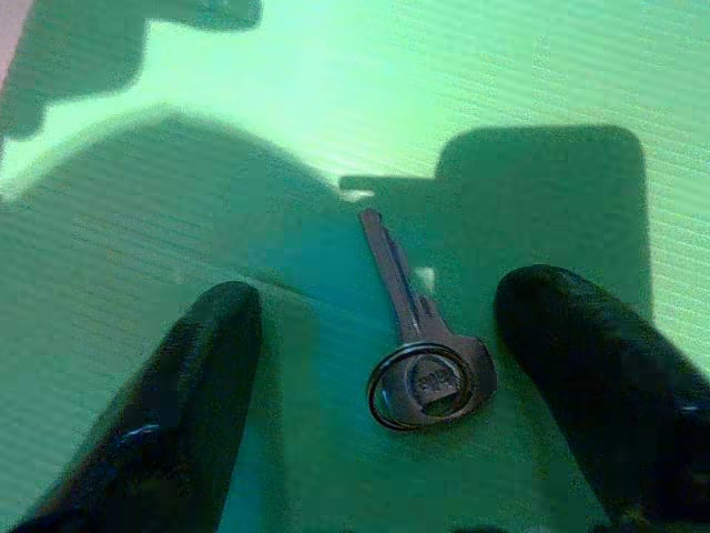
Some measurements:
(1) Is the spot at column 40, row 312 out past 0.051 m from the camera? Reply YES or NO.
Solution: YES.
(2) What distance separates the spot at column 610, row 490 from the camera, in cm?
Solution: 7.3
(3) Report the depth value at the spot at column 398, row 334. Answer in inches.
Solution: 4.0
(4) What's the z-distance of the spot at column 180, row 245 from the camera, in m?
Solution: 0.111
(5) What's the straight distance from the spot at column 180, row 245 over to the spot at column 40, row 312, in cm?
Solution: 3.9
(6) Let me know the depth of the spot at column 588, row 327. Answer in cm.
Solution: 7.4
